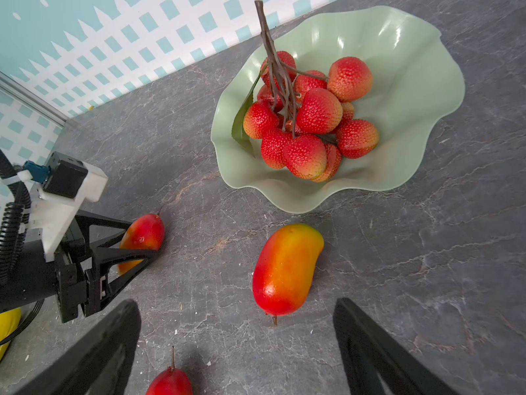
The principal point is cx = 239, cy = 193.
Relative to the camera, where is the mango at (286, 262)? Axes are x right, y down, z forward; units are centimetres.
(4.2, 5.8, 18.6)
